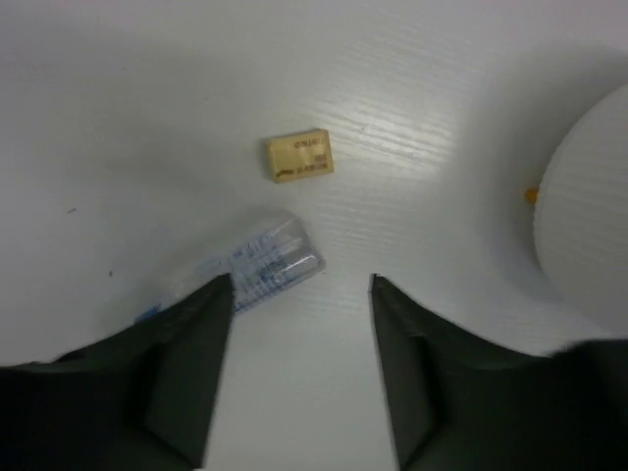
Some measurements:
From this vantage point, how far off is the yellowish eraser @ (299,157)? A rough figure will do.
20 cm.
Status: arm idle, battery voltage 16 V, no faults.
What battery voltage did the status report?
16 V
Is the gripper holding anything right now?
No, the fingers are open with nothing between them.
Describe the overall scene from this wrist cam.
The camera looks down at a plain light-coloured surface, with two dark gripper fingers at the bottom of the frame. A small yellowish block and a clear plastic item that looks like a bottle lie on the surface. Part of a round white object shows at the right edge, with a bit of something orange beside it.
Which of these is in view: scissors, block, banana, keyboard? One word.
Block
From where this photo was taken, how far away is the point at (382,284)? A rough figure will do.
The point at (382,284) sits about 13 cm away.
